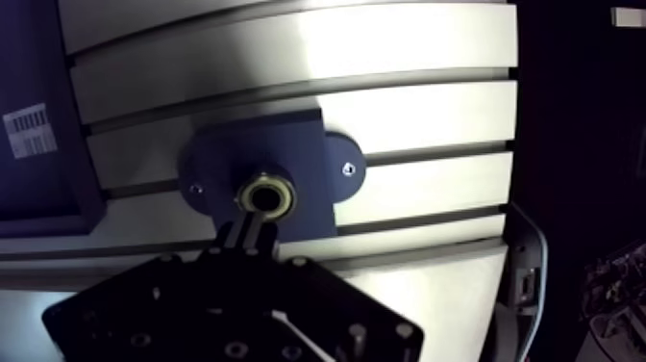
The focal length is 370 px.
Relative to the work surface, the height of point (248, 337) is fifteen centimetres.
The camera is twenty-one centimetres above the work surface.
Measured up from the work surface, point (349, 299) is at thirteen centimetres.
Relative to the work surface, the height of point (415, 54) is zero centimetres.
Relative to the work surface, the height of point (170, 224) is zero centimetres.
